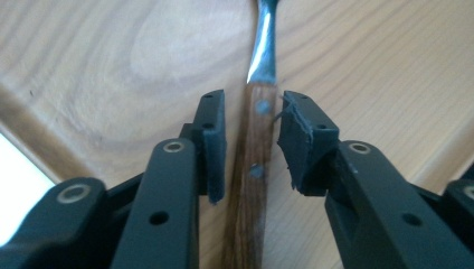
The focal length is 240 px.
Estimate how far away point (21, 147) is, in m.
0.096
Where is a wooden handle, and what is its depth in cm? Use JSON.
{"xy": [243, 253], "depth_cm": 10.5}
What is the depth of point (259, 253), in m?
0.106
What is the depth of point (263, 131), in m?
0.103
